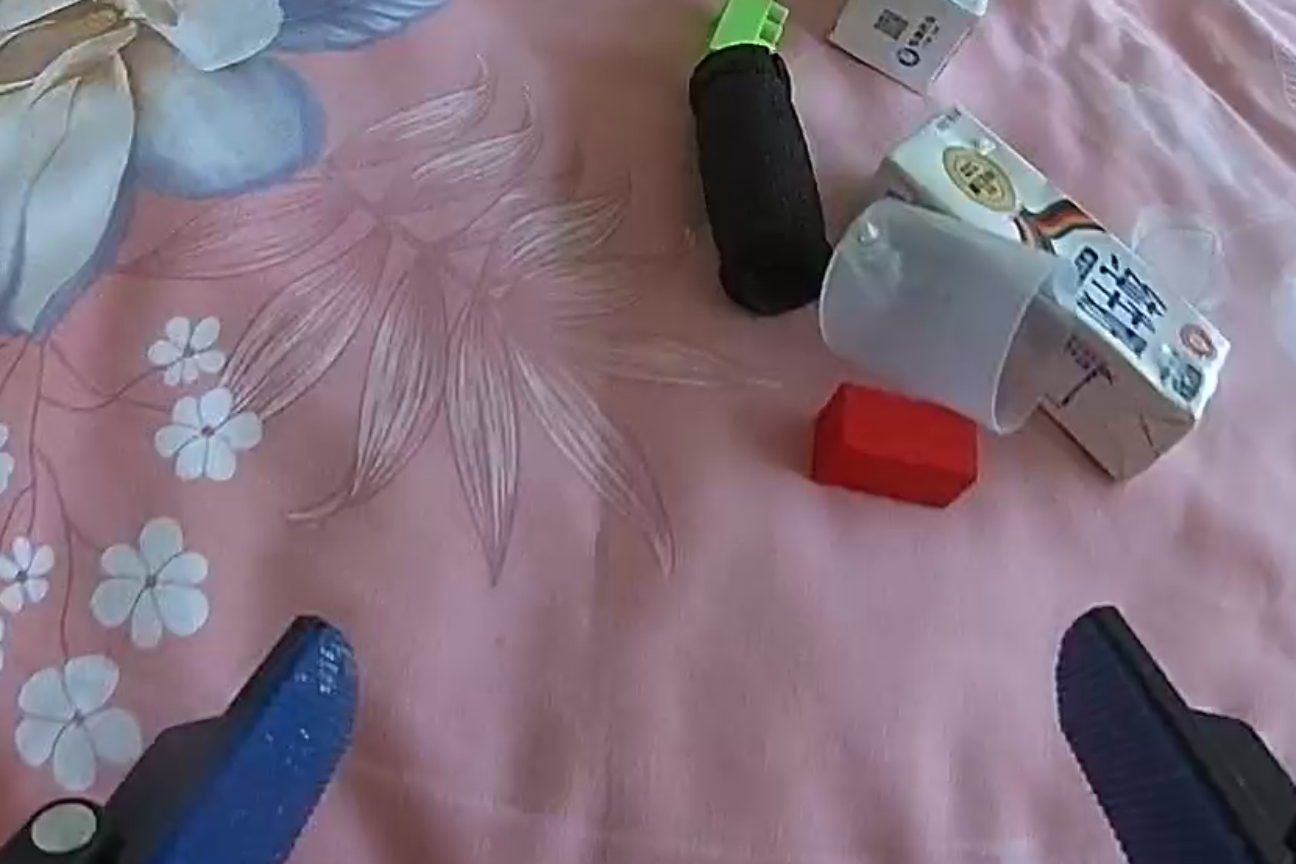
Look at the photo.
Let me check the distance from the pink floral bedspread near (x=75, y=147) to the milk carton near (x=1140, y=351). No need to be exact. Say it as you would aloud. twelve inches
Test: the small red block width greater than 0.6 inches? yep
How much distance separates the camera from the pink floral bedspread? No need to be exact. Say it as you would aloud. nine inches
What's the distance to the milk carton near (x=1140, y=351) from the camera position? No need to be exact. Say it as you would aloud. ten inches
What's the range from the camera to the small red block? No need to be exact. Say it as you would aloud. nine inches
